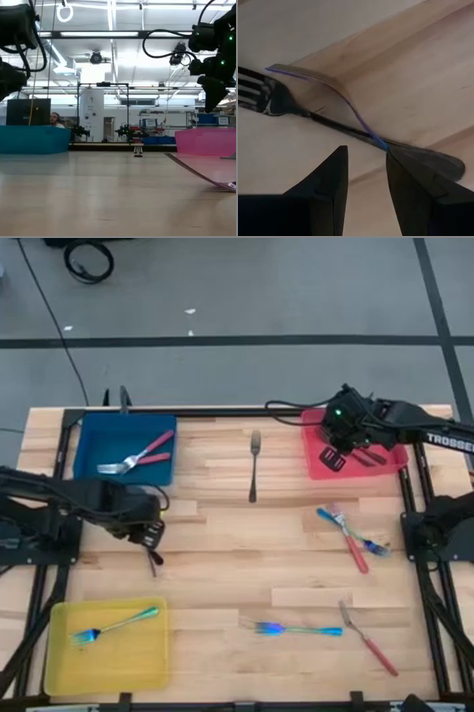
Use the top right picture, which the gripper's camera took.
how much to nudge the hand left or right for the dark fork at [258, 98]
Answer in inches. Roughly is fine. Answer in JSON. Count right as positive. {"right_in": -3}
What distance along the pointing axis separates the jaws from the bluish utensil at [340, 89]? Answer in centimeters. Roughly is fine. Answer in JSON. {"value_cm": 5}
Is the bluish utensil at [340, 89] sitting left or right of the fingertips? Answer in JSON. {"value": "left"}
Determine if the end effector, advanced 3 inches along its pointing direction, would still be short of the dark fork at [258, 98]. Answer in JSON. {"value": false}
